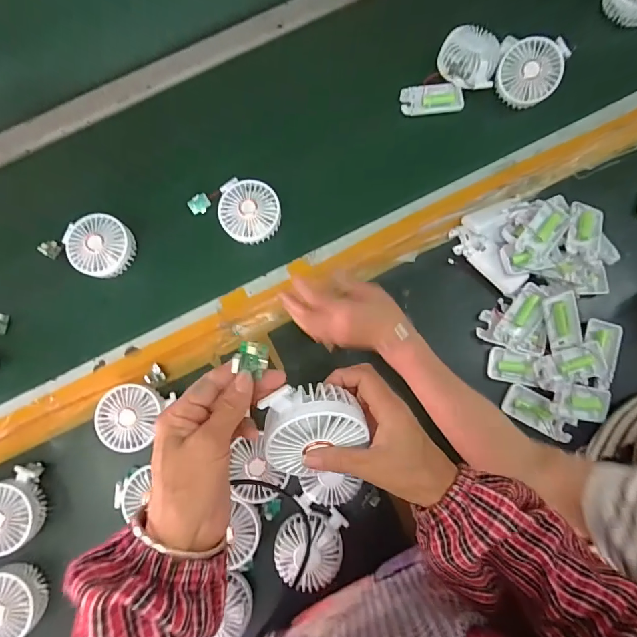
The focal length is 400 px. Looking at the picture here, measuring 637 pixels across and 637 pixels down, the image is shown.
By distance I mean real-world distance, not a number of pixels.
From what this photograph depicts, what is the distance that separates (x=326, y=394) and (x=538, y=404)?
0.344 meters

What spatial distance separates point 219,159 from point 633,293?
66.6 centimetres

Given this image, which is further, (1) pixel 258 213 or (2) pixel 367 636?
(1) pixel 258 213

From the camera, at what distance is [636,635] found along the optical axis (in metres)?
0.262

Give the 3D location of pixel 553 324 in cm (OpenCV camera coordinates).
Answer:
(32.9, 0.9, 55.4)

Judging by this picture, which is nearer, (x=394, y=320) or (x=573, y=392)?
(x=394, y=320)

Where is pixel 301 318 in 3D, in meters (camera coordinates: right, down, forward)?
(-0.021, 0.000, 0.489)

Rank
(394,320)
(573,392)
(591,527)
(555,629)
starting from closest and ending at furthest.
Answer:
1. (555,629)
2. (591,527)
3. (394,320)
4. (573,392)

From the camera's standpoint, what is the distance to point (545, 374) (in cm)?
55.4

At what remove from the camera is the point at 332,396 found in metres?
0.382

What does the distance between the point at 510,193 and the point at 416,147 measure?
160 millimetres

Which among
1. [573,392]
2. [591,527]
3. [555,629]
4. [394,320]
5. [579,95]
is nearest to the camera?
[555,629]

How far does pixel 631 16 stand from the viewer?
0.622 metres

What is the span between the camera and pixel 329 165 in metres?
0.646

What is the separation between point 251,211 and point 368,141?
0.755 ft

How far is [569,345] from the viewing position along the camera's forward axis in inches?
21.97

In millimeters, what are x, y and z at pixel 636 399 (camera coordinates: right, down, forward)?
(442, 113, 549)

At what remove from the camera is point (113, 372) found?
1.869 feet

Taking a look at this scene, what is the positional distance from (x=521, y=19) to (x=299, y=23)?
35.5 centimetres

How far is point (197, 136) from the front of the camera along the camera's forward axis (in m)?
0.623

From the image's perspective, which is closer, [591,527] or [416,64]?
[591,527]

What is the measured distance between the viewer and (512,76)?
23.03 inches

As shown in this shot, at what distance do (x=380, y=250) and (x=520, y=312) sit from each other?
216 millimetres
